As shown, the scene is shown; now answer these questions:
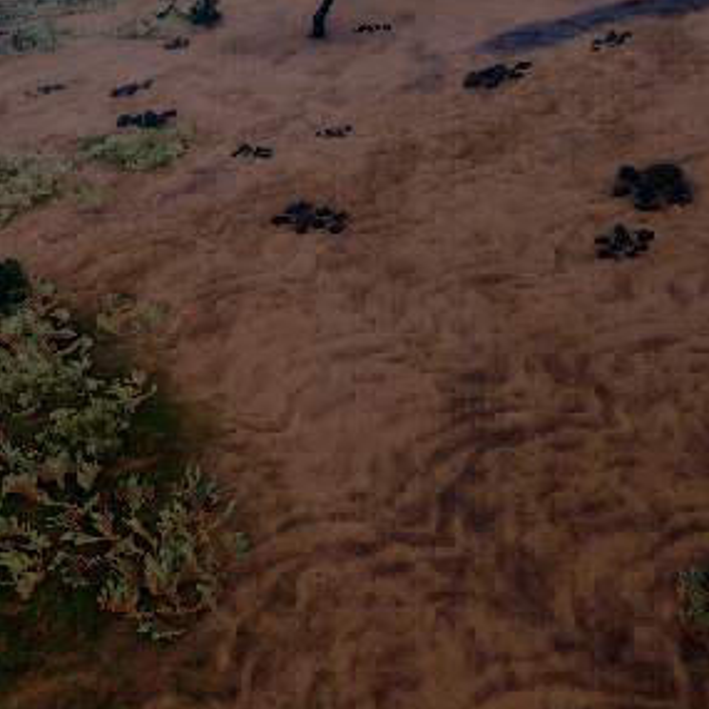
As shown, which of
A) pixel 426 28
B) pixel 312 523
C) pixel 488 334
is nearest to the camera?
pixel 312 523

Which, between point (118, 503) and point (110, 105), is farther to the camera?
point (110, 105)

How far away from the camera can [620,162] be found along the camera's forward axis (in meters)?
8.21

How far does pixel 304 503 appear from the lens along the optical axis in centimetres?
452

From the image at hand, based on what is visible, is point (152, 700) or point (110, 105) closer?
point (152, 700)

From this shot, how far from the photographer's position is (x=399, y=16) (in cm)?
1539

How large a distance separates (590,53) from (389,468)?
8.23 meters

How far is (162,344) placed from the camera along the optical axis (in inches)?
239

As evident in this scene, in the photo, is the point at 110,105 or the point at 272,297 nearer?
the point at 272,297

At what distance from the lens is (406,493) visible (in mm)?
4551

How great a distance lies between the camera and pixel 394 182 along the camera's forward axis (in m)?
8.44

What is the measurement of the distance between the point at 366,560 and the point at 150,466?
62.5 inches

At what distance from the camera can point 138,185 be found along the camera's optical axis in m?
9.12

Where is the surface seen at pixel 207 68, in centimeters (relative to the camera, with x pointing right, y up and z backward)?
(-257, 478, -1359)

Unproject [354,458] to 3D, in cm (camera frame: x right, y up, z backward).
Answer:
(-3, -65, -485)

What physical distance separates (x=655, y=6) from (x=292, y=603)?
1097cm

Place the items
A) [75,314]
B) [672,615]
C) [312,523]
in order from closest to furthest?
[672,615] → [312,523] → [75,314]

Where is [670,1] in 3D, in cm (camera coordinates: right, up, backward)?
(416, 475, -1205)

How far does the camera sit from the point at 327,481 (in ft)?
15.4

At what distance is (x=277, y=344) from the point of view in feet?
19.7

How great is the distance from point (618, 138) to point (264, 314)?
4425 mm

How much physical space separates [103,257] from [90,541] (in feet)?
12.9

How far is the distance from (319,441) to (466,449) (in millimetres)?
890
